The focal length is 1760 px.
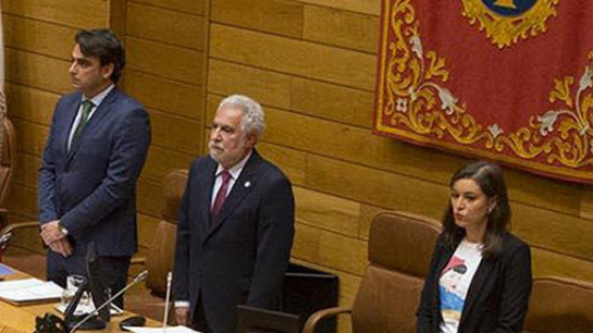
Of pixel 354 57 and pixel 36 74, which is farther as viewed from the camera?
pixel 36 74

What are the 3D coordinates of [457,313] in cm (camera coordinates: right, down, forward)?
(52, 47, 565)

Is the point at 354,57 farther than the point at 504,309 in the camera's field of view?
Yes

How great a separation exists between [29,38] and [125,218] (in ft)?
9.36

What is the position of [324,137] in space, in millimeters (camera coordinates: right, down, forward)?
(126, -129, 7842)

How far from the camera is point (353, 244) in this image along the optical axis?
7.80 metres

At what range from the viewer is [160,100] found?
882 cm

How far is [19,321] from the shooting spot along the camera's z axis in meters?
5.83

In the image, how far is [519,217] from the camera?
7.12m

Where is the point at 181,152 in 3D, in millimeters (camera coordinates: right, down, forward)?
(-575, -68, 8758)

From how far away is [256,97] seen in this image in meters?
8.09

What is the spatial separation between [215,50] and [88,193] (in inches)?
66.8

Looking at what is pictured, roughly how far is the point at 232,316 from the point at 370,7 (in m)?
1.88

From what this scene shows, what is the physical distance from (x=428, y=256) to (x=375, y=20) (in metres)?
1.32

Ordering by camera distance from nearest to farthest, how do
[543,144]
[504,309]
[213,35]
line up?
1. [504,309]
2. [543,144]
3. [213,35]

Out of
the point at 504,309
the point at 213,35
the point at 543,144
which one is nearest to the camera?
the point at 504,309

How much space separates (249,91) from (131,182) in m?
1.54

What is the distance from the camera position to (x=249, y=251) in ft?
20.5

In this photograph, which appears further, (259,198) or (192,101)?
(192,101)

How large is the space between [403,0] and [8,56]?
9.49 feet

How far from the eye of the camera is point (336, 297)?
25.7 ft

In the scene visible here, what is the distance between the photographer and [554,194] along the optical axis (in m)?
6.99

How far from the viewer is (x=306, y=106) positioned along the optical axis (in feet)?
25.9
